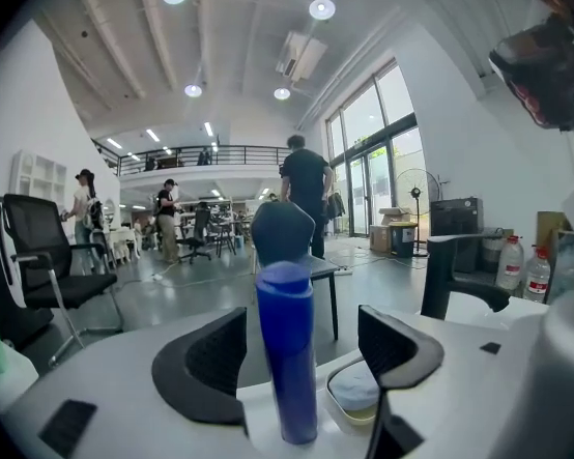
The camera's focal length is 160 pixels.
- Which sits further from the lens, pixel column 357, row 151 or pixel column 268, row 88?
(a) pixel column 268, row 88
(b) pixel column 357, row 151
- a
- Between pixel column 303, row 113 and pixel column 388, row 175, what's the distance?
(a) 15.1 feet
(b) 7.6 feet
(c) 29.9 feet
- a
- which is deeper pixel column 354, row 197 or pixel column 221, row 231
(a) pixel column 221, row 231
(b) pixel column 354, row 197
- b
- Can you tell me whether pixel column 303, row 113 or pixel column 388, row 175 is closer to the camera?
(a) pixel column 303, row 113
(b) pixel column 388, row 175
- b
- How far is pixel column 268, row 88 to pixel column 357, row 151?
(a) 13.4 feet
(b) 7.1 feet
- a
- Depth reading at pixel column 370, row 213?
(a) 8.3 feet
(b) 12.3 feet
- b
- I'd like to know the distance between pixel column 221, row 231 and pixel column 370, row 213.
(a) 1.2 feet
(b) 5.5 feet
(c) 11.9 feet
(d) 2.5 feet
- c
